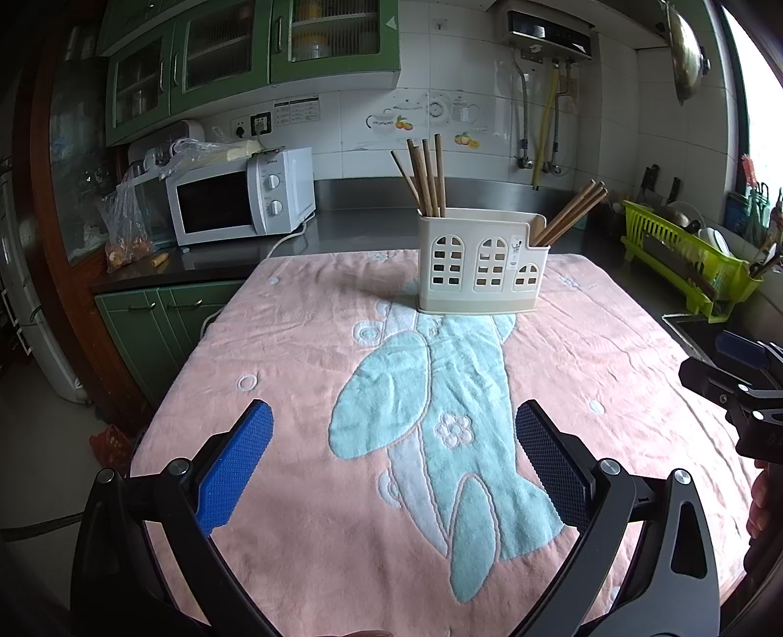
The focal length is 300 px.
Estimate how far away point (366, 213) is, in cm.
103.1
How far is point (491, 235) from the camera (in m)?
0.377
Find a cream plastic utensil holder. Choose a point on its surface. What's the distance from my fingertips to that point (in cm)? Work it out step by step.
Where the fingertips would meet: at (394, 395), depth: about 13.1 cm
Cream plastic utensil holder: at (479, 264), depth: about 40.0 cm
Forward = object depth - fingertip depth = 40.0 - 13.1 = 26.9 cm
Right of the fingertips: about 11.7 cm
Down from the fingertips: about -10.7 cm
Distance = sqrt(forward^2 + right^2 + down^2) = sqrt(26.9^2 + 11.7^2 + (-10.7)^2) = 31.2 cm
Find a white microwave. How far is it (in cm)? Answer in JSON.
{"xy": [264, 193], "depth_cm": 73.6}
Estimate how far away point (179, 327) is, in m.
0.757
